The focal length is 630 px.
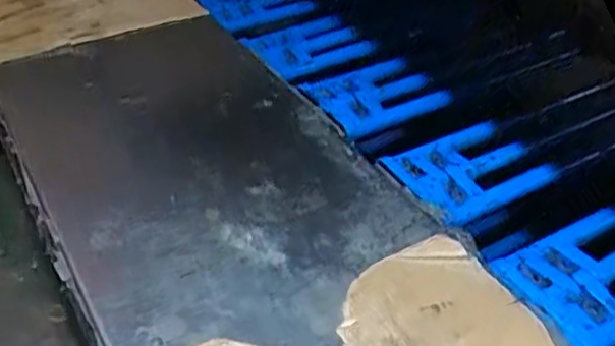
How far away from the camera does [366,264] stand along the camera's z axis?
42.9 centimetres

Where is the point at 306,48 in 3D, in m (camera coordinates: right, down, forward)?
(-0.001, -0.148, 0.741)

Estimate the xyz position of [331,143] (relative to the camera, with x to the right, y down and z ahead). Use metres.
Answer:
(0.021, -0.025, 0.540)

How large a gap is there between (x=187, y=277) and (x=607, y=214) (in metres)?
0.347

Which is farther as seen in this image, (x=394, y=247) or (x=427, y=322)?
(x=394, y=247)

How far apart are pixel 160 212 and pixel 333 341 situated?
0.533 ft

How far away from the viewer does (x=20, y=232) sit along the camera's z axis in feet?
4.187

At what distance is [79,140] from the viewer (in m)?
0.745

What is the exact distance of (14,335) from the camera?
114.7cm

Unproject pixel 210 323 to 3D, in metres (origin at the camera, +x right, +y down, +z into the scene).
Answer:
(-0.060, 0.092, 0.386)

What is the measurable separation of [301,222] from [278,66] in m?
0.283

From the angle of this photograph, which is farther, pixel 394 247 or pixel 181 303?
pixel 394 247

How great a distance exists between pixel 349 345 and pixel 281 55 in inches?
16.53

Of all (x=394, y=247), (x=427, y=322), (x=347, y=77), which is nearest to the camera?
(x=427, y=322)

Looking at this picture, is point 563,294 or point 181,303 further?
point 563,294

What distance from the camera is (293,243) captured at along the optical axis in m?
0.442

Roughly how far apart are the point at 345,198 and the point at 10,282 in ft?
3.220

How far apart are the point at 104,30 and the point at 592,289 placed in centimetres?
52.2

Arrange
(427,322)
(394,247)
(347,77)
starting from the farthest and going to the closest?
(347,77)
(394,247)
(427,322)

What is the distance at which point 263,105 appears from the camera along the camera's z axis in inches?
23.02

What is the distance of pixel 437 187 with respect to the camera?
1.750 ft

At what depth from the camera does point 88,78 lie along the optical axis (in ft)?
2.192

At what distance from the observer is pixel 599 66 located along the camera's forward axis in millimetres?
699
